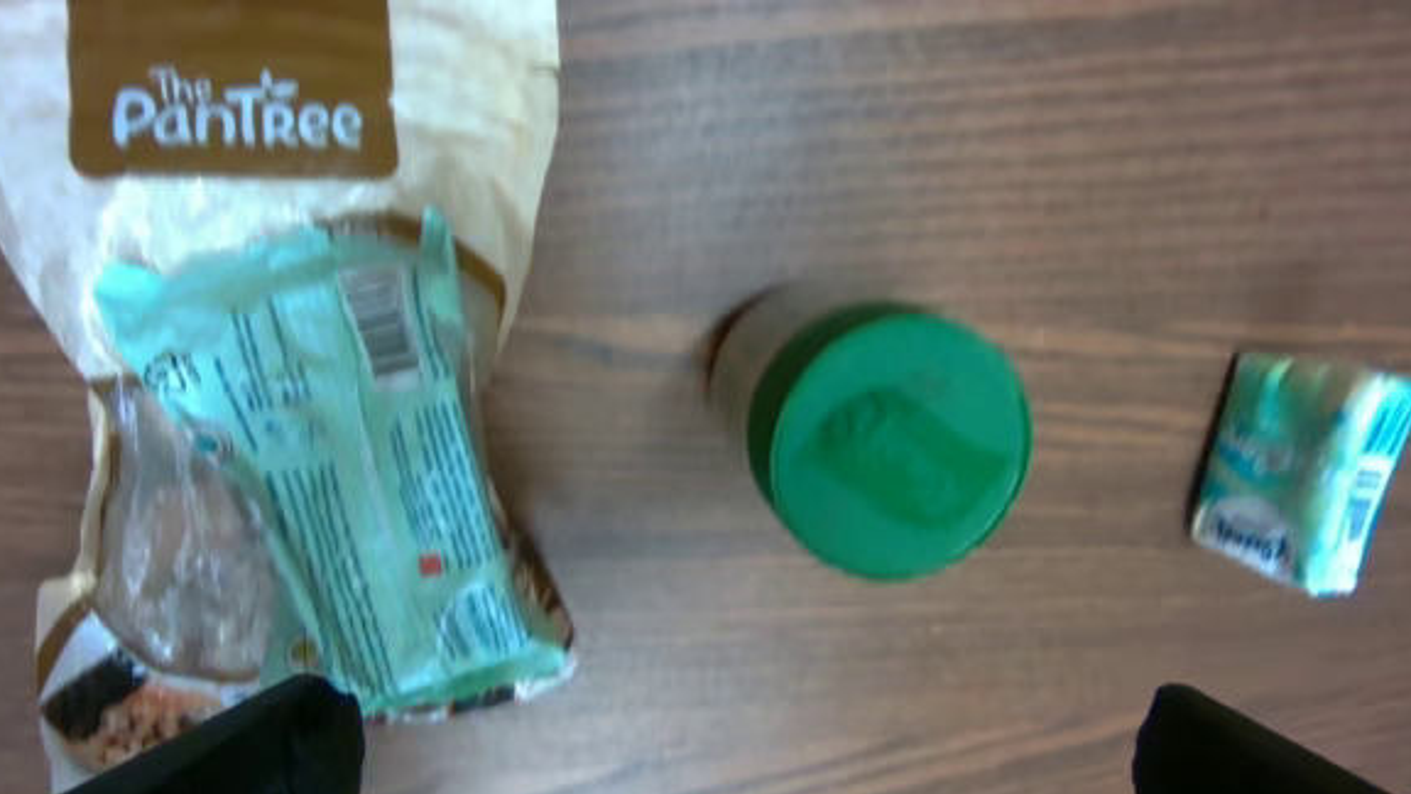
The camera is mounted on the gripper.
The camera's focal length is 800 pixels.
What is the longest dimension of the teal packet at pixel column 1314, row 415 (millimetres)? Digits only.
75
Give me the direct distance from the barcode at pixel column 373, row 285 to the teal packet at pixel column 1314, row 415. Report lengths in millimetres. Digits only.
290
Tell me the distance from the viewpoint to the barcode at pixel column 373, row 285. Report lengths in millimetres. Digits only.
182
